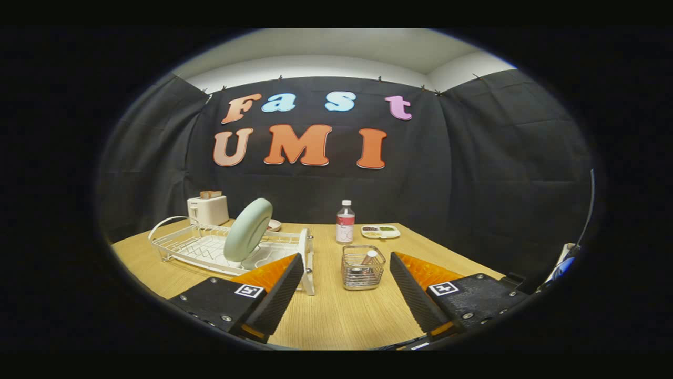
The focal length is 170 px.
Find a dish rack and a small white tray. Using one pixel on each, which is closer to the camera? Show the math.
Dish rack: at (286, 243), depth ≈ 53.7 cm
Small white tray: at (379, 235), depth ≈ 65.7 cm
Depths: 53.7 < 65.7
Closer: dish rack
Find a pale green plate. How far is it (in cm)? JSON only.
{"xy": [248, 228], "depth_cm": 27.7}
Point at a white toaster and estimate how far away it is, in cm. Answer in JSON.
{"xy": [208, 209], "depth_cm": 56.3}
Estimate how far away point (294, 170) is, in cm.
87.3
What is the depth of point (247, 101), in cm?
82.2
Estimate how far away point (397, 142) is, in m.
0.895
